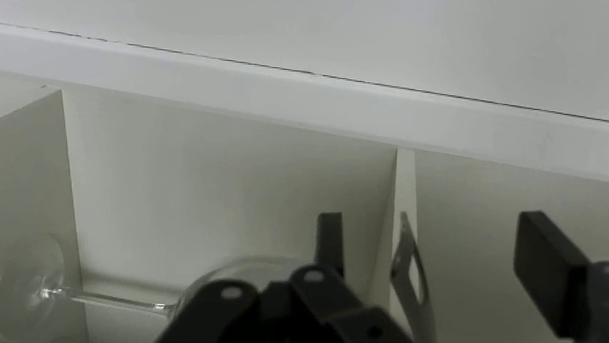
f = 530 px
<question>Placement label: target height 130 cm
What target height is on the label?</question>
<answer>The target height on the label is 130 cm.</answer>
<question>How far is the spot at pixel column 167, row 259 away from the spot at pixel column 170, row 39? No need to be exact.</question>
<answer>23 centimetres.</answer>
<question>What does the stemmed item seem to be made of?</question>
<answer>Clear glass</answer>
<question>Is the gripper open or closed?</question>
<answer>The gripper is open.</answer>
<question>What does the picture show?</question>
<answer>A dark gripper reaches toward a white shelf unit with compartments, one of which holds a clear stemmed glass lying on its side.</answer>
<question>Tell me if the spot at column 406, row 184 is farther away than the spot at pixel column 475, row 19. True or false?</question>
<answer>False.</answer>
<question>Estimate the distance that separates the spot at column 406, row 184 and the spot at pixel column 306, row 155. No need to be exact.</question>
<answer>9 centimetres.</answer>
